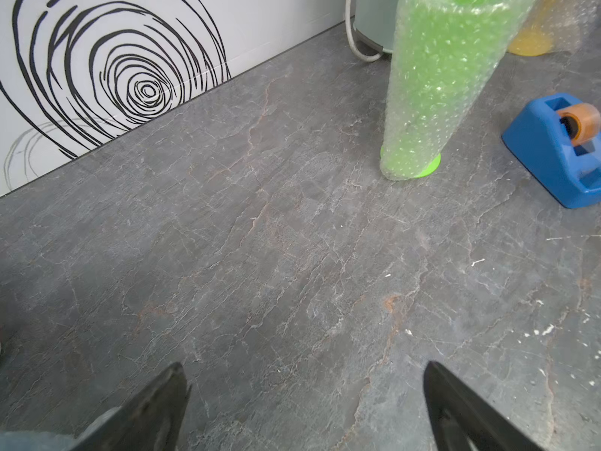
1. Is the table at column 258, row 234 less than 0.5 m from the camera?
yes
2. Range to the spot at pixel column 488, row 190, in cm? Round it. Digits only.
29
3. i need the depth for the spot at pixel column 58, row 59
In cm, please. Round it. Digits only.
34
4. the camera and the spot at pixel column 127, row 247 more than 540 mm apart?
no
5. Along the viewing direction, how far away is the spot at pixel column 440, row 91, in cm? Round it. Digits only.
20
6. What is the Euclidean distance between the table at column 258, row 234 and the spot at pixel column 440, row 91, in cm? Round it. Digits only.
22
